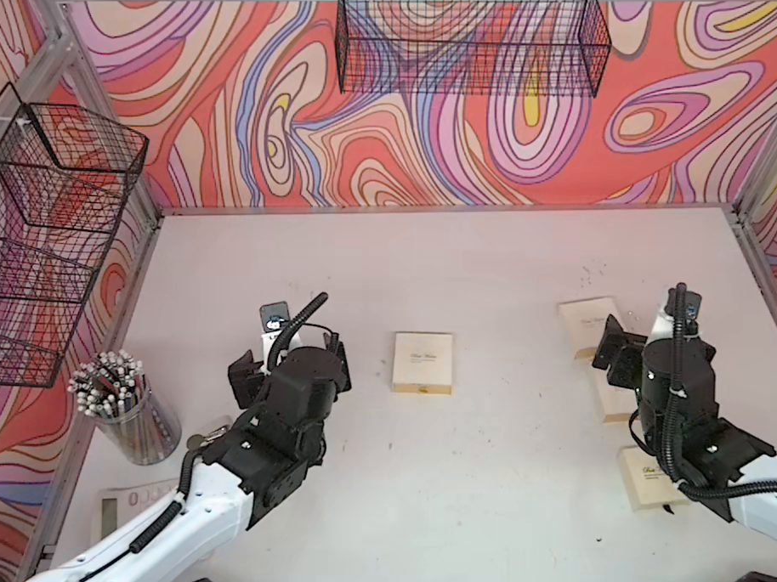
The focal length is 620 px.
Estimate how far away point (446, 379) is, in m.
0.947
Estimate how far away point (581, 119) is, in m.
1.119
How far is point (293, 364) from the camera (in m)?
0.622
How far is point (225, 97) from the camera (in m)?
1.070
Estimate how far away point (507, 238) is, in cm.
124.4
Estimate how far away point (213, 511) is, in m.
0.531
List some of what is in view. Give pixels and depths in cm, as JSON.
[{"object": "clear cup of pens", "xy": [114, 388], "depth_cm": 77.7}]
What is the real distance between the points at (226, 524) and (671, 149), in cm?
99.0
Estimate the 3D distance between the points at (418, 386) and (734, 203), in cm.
77.5
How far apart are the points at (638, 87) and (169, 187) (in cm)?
88.9
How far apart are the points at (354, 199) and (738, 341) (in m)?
0.740
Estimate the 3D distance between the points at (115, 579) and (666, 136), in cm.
106.9
